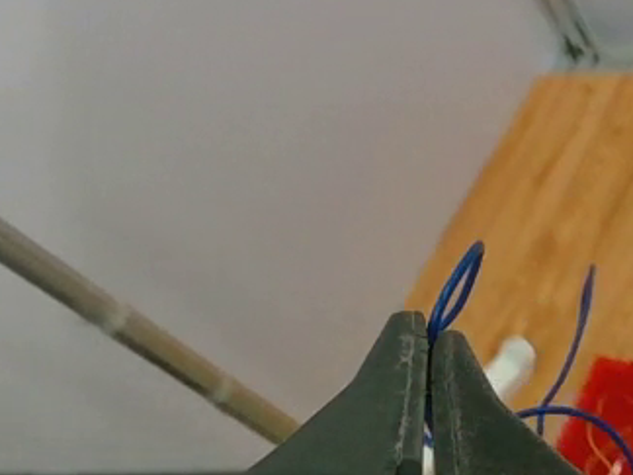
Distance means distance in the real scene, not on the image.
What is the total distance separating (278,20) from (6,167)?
10.63 inches

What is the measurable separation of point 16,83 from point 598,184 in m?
0.546

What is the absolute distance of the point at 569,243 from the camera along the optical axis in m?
0.818

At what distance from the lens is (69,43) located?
66.4 centimetres

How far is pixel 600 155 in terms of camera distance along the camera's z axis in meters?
0.864

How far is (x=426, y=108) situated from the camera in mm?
905

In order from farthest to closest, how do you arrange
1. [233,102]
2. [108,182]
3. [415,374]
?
[233,102]
[108,182]
[415,374]

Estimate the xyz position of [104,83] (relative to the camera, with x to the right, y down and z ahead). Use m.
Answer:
(-0.162, -0.120, 0.685)

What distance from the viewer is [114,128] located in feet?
2.276

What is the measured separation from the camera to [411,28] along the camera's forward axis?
2.877ft

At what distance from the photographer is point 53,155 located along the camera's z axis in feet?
2.190

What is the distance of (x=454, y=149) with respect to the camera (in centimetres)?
94.0

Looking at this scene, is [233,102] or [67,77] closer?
[67,77]

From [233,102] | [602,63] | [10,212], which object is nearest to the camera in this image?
[10,212]

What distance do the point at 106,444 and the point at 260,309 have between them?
0.177 metres

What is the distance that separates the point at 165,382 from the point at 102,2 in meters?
0.315

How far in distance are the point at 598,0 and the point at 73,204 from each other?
0.643 meters

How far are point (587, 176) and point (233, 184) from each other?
36.8 cm

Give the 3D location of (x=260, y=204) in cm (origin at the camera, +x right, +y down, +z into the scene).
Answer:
(-4.8, -3.0, 78.7)

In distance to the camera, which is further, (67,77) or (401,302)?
(401,302)

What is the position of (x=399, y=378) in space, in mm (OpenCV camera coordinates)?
(11, 19, 113)

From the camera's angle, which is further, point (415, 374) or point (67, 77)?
point (67, 77)

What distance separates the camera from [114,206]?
0.702 meters
